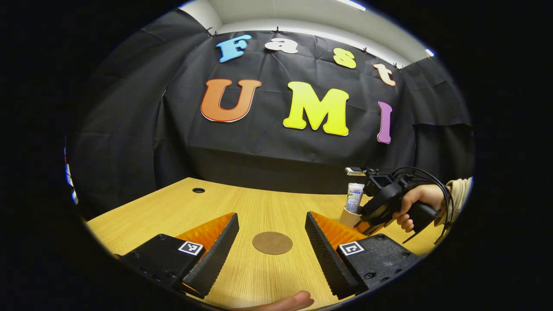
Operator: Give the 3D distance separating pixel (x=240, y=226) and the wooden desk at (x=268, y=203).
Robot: ~192 millimeters
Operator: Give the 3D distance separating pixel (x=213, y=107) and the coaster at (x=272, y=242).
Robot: ~654 millimeters
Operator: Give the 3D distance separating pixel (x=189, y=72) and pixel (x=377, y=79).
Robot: ~1257 millimeters
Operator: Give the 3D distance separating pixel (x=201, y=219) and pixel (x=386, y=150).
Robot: ~963 millimeters
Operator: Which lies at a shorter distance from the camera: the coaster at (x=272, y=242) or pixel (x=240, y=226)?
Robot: The coaster at (x=272, y=242)
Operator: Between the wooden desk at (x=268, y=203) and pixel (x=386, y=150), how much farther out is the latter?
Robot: ~157 millimeters
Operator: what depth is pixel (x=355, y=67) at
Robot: ~668 millimeters
